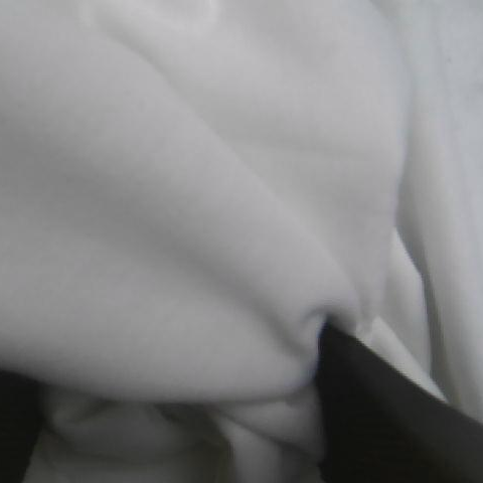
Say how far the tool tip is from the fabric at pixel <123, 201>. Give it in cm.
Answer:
5.6 cm.
